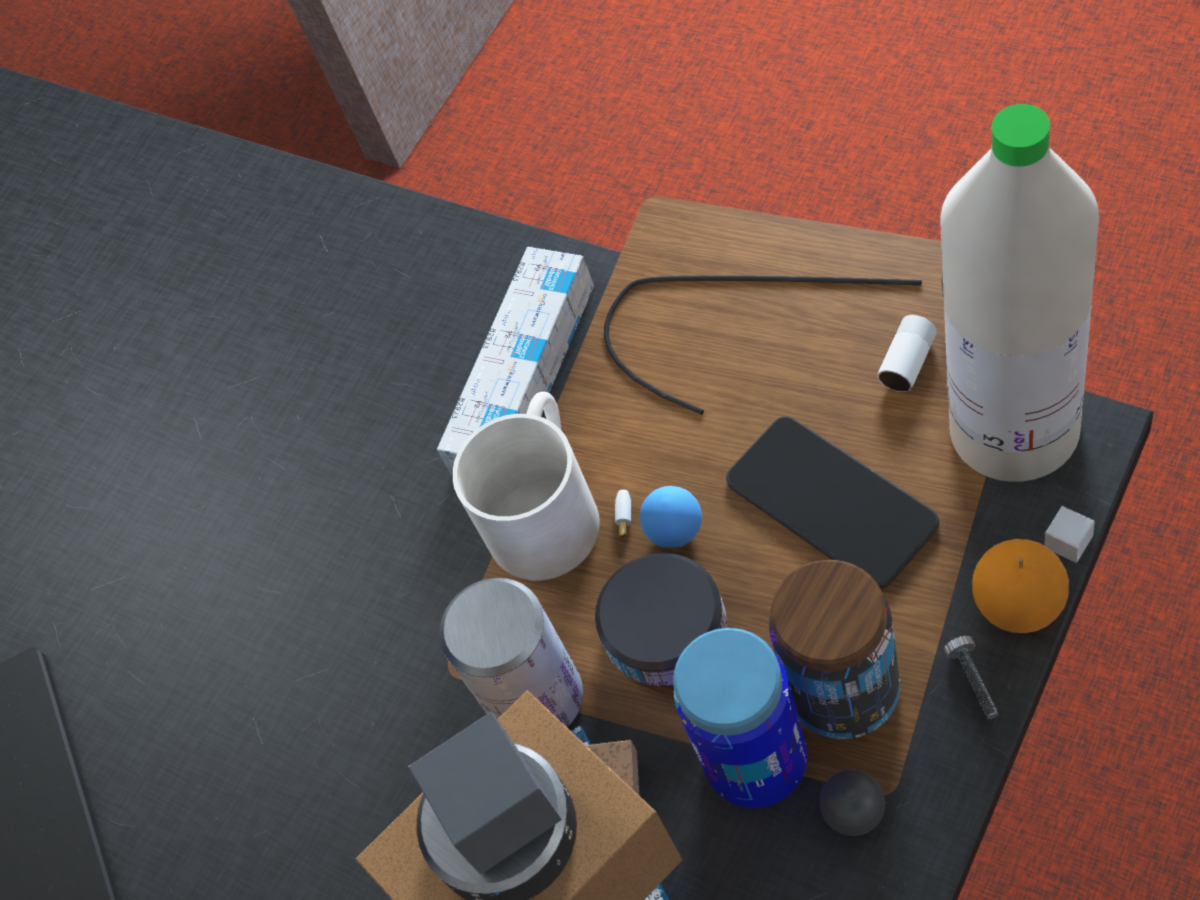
distance from camera to the can at (509, 649), in inches? Round it.
=> 39 inches
camera to the battery at (907, 353) distance pls
[inches] Round it.
=> 45 inches
Estimate the distance from the camera to the mug at (520, 482). [inches] Round it.
=> 46 inches
The phone at (832, 500) is how far from the camera, in inches? Round it.
=> 44 inches
